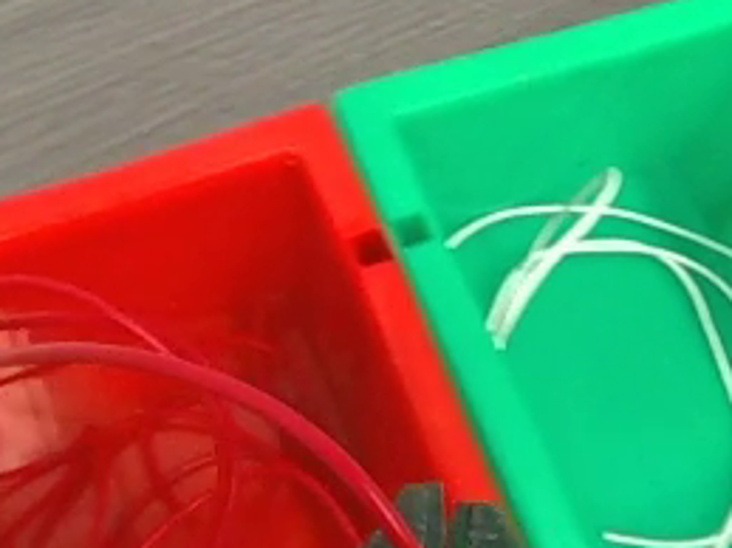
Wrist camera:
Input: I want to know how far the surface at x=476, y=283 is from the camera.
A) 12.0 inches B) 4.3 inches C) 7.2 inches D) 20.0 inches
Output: A)
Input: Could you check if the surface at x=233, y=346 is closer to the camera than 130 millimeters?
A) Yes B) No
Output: B)
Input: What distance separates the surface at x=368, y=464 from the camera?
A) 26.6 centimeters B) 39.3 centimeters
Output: A)
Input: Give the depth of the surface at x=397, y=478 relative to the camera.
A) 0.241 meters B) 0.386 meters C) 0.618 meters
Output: A)
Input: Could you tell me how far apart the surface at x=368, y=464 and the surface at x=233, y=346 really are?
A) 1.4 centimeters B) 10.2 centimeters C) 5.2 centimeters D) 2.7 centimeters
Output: C)
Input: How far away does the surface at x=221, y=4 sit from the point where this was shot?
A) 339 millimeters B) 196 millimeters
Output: A)
